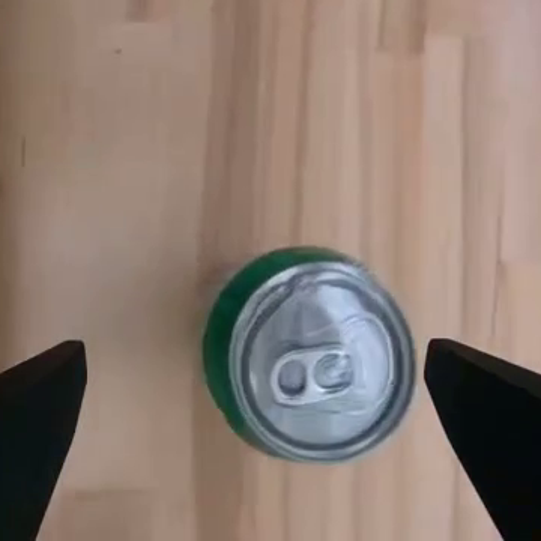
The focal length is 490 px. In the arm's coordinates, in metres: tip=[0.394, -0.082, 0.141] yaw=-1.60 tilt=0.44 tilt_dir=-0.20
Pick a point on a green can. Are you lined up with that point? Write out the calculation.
Green can: pixel (307, 344)
Spot straight below the gripper: (249, 348)
Gap right in the picture ≈ 0.016 m
Gap up in the picture ≈ 0.000 m
Picture right, in the arm's axes = (cos(yaw), sin(yaw)) = (cos(-1.60), sin(-1.60)) = (-0.029, -1.000)
Picture up, in the arm's axes = (-sin(yaw), cos(yaw)) = (1.000, -0.029)
Move = gap right × picture right + gap up × picture up = 0.016 × (-0.029, -1.000) + 0.000 × (1.000, -0.029) = (0.000, -0.016) m
New position = tip + move = (0.394, -0.082) + (0.000, -0.016) = (0.394, -0.098) m
Distance to move = √(0.000² + (-0.016)²) = 0.016 m
Lined up (within 0.02 m)? 0.016 < 0.02, so yes
